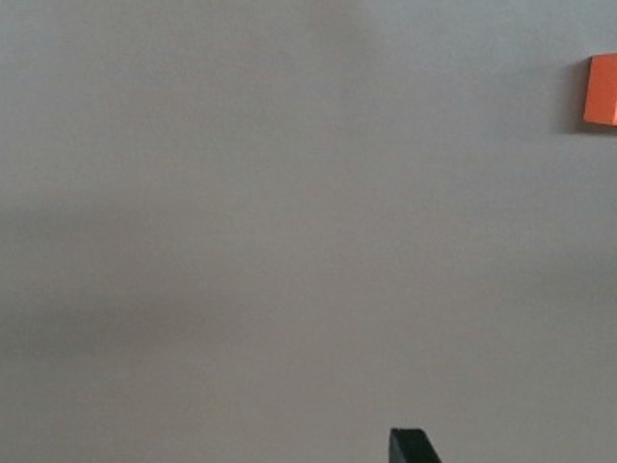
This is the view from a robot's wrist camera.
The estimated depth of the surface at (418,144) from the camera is 0.527 m.
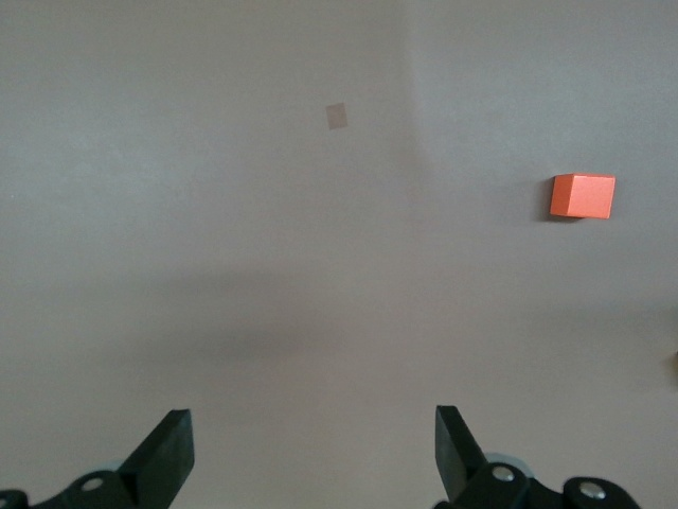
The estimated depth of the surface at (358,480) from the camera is 0.593 m.
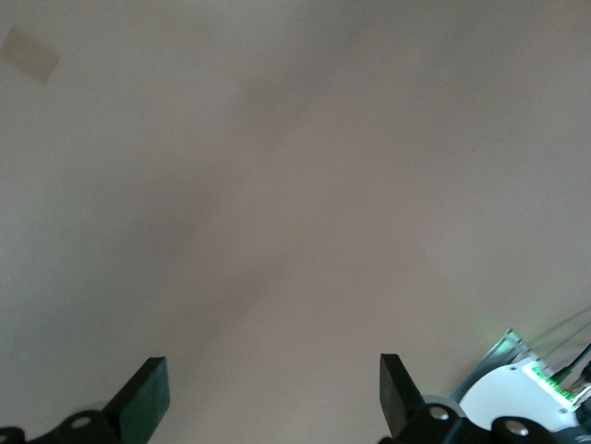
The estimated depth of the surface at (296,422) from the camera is 0.450 m.
